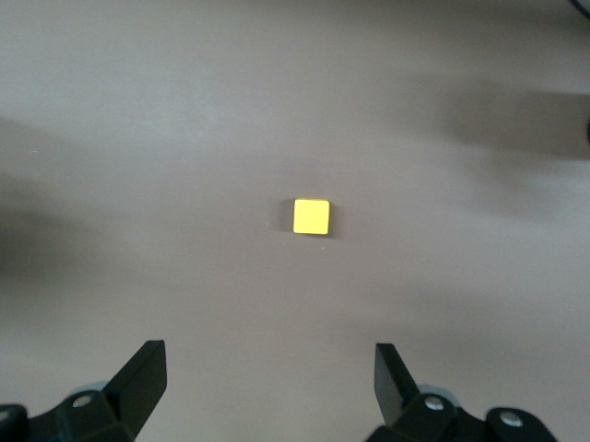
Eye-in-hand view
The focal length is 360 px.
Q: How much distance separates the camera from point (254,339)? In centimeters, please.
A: around 60.2cm
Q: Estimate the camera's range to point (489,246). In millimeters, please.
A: around 563mm
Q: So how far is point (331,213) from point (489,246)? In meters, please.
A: around 0.255m
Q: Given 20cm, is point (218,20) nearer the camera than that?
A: no
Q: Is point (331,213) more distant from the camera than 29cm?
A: yes
